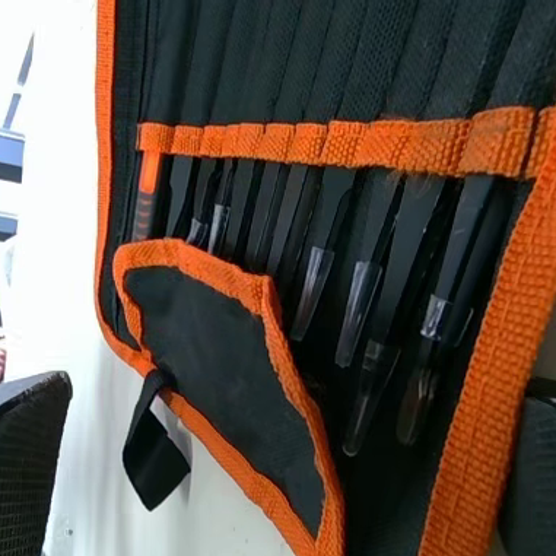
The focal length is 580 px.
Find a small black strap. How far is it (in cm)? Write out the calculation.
Location: (155, 463)
Edge pixels: (141, 391), (163, 500)
Span in pixels = √((163 − 141)² + (500 − 391)²) = 111 px
Real span ≈ 4.0 cm
Distance = focal length × real span / span in pixels = 580 × 4.0 / 111 = 20.9 cm
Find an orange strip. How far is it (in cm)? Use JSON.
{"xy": [492, 142], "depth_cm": 8.4}
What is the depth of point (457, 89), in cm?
9.2
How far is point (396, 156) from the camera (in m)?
0.103
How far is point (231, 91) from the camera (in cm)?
16.4
